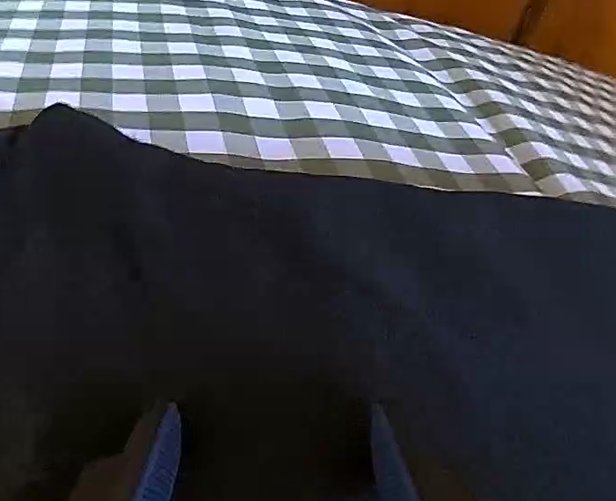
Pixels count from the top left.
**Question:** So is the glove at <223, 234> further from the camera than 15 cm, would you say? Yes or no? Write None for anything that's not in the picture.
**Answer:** None

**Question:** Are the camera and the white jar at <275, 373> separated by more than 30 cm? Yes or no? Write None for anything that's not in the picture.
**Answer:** None

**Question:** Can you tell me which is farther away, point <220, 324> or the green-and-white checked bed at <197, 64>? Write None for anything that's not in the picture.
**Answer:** green-and-white checked bed at <197, 64>

